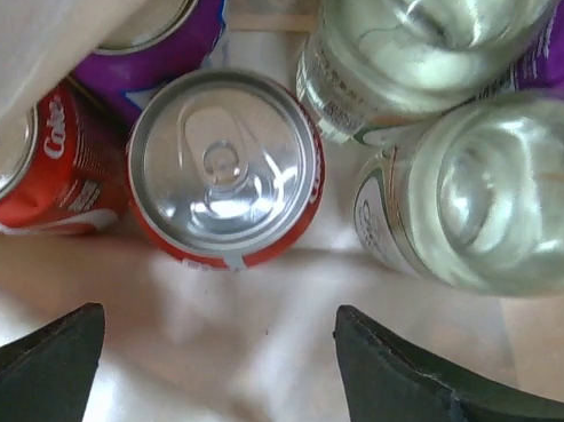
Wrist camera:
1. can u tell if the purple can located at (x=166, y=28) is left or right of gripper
The purple can located at (x=166, y=28)? left.
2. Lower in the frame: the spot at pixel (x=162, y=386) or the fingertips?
In the frame, the spot at pixel (x=162, y=386) appears lower than the fingertips.
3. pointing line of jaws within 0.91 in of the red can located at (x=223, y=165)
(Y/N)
N
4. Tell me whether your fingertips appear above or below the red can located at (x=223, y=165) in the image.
The fingertips appear below the red can located at (x=223, y=165) in the image.
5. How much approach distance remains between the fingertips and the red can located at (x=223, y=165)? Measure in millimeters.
Looks like 23 mm.
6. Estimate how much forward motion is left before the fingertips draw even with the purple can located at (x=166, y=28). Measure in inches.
The purple can located at (x=166, y=28) is 2.2 in ahead.
